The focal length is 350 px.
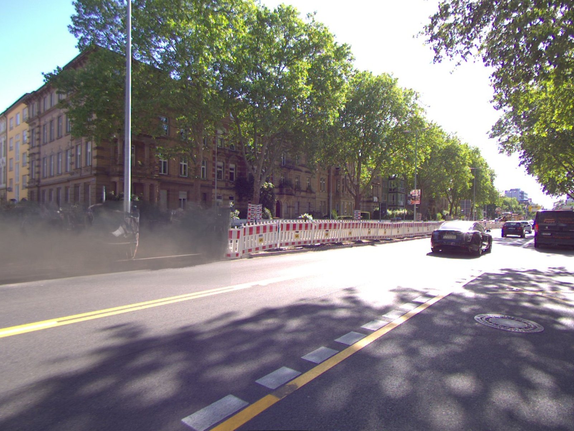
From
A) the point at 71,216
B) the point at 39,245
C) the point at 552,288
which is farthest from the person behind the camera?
the point at 71,216

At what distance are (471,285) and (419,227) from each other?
20.4m

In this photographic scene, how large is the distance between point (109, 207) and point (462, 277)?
2700 centimetres

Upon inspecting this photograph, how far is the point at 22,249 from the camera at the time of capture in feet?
52.2

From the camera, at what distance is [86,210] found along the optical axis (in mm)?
30388

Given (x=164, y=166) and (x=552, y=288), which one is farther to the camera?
(x=164, y=166)

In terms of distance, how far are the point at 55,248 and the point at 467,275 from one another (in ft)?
54.9

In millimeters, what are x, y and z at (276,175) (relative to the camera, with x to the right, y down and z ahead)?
(-1576, -5481, 50396)

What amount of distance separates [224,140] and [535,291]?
109 ft

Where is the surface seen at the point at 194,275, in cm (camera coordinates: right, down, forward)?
(-203, 126, 770)

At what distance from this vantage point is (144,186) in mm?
31614

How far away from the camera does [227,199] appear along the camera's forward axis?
4322 centimetres

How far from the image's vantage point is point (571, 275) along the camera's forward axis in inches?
368

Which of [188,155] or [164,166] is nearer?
[188,155]

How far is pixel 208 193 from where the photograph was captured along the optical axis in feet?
134

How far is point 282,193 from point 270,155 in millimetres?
10297

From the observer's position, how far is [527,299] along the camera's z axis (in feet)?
21.3

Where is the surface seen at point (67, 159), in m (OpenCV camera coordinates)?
(-22.05, -5.36, 35.22)

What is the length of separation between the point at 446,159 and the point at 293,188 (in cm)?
3335

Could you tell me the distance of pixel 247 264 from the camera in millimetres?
9566

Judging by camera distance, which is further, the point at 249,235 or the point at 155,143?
the point at 155,143

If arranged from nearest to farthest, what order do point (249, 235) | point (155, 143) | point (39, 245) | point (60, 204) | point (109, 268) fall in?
1. point (109, 268)
2. point (249, 235)
3. point (39, 245)
4. point (155, 143)
5. point (60, 204)

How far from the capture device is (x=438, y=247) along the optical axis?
15.2 meters
